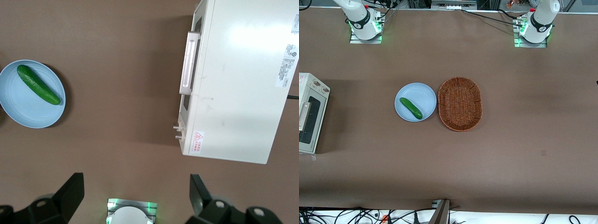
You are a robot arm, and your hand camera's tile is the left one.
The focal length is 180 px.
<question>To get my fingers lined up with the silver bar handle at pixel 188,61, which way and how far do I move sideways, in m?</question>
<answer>0.087 right</answer>
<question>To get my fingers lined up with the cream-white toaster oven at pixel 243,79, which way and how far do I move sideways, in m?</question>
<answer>0.201 right</answer>
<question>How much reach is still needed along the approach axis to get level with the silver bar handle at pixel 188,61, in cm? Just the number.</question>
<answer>25.3</answer>
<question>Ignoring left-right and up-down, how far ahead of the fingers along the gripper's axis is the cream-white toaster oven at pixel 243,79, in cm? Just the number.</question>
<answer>23.6</answer>
